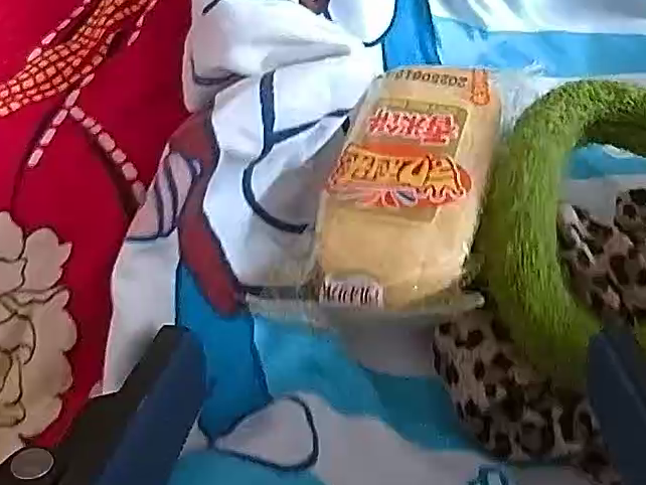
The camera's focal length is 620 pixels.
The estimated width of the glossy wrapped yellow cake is 3.6 centimetres.
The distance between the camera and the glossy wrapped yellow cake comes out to 13.8 centimetres.
